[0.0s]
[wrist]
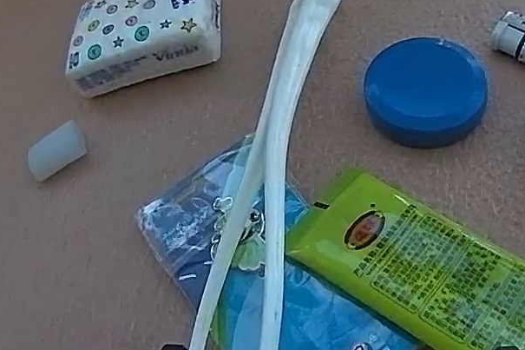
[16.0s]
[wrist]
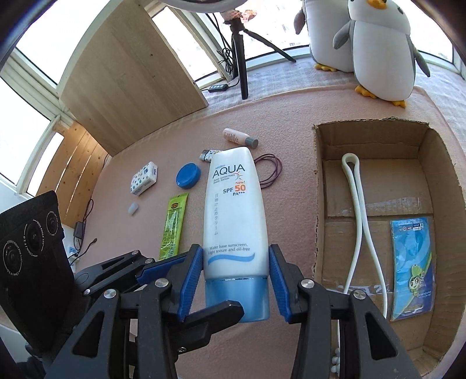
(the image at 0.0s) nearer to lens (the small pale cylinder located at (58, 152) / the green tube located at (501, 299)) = the green tube
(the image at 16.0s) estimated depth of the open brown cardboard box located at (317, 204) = 13.7cm
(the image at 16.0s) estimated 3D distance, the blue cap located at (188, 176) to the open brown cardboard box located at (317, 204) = 23.7cm
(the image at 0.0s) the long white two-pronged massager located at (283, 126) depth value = 20.5cm
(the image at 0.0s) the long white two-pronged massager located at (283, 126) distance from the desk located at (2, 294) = 15.1cm
